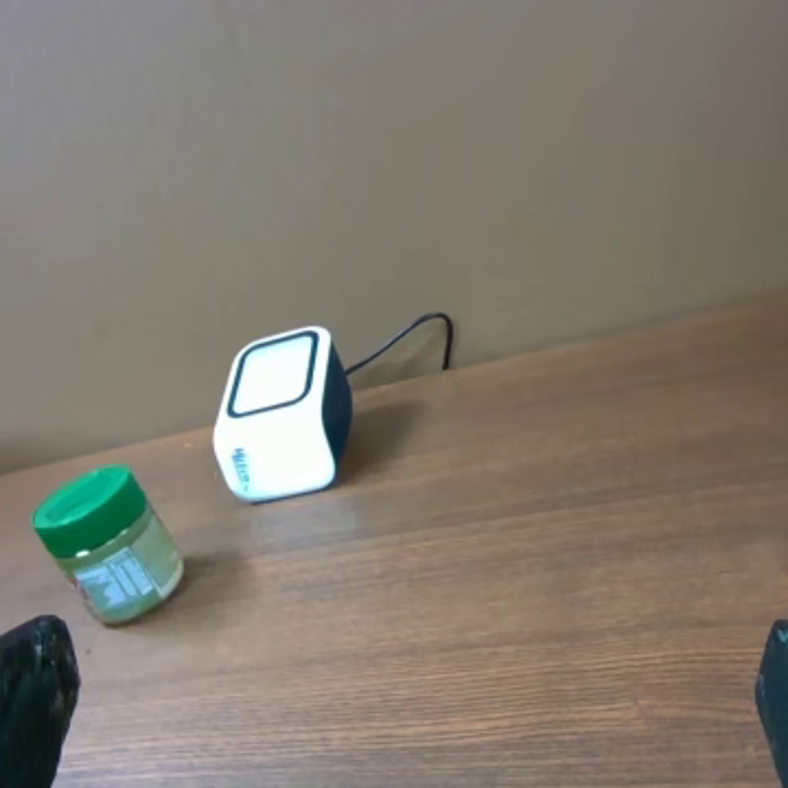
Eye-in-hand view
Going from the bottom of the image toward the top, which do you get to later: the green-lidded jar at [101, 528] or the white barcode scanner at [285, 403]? the white barcode scanner
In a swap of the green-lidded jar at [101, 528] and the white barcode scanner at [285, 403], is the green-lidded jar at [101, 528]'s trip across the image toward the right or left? right
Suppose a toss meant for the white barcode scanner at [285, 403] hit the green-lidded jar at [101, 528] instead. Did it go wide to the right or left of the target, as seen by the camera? left
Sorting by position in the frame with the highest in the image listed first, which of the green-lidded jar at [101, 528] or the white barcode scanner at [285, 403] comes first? the white barcode scanner
